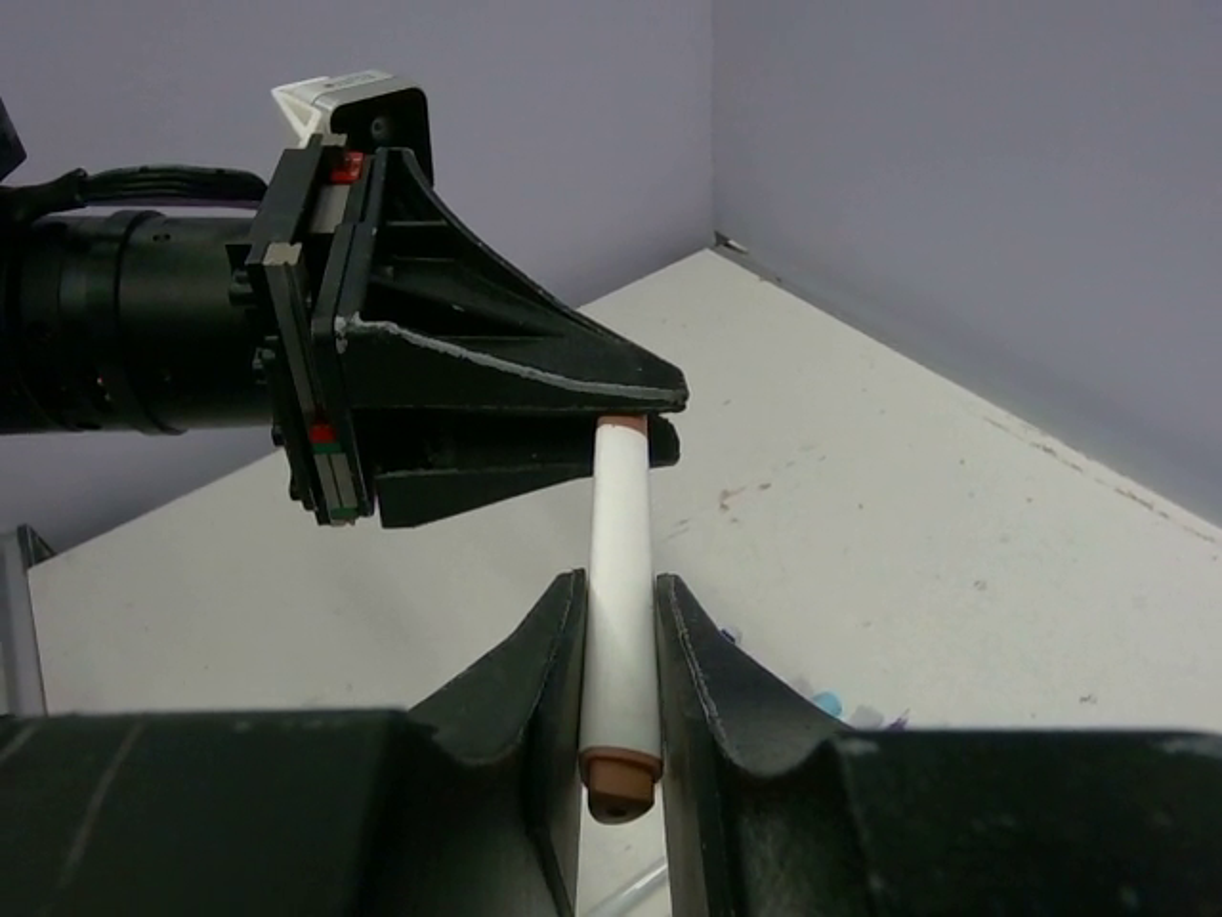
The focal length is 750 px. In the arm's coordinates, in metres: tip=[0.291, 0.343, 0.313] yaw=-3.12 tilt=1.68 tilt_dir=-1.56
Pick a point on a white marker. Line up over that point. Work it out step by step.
White marker: at (621, 734)
Spot straight below the gripper: (619, 560)
Gap right in the picture ≈ 0.002 m
Gap up in the picture ≈ -0.043 m
Picture right, in the arm's axes = (cos(yaw), sin(yaw)) = (cos(-3.12), sin(-3.12)) = (-1.000, -0.022)
Picture up, in the arm's axes = (-sin(yaw), cos(yaw)) = (0.022, -1.000)
Move = gap right × picture right + gap up × picture up = 0.002 × (-1.000, -0.022) + (-0.043) × (0.022, -1.000) = (-0.003, 0.043) m
Target = tip + move = (0.291, 0.343) + (-0.003, 0.043) = (0.288, 0.386) m
Length of the move = √((-0.003)² + 0.043²) = 0.043 m
Lined up before moving (within 0.02 m)? 0.043 ≥ 0.02, so no
